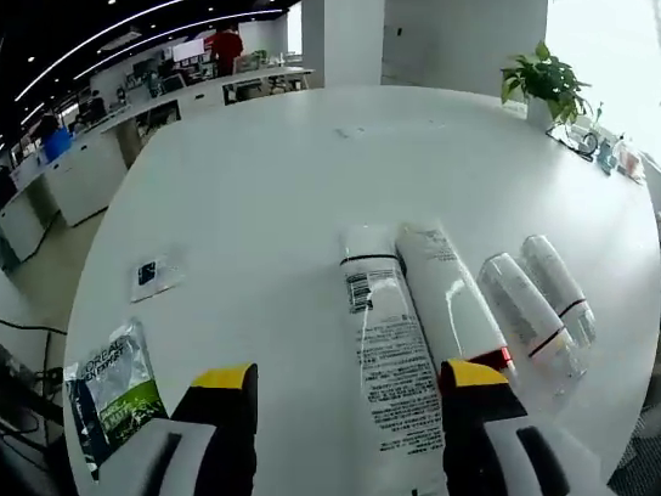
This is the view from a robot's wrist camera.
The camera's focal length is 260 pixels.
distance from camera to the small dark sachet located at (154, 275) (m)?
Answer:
0.20 m
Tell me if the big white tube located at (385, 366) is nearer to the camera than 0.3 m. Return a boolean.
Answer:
true
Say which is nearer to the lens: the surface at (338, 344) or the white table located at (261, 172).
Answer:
the surface at (338, 344)
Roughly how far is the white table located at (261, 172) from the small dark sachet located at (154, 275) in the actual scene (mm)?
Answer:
198 mm
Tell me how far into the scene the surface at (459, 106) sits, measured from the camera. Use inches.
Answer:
28 in
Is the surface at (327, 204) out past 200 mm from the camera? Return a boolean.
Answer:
true
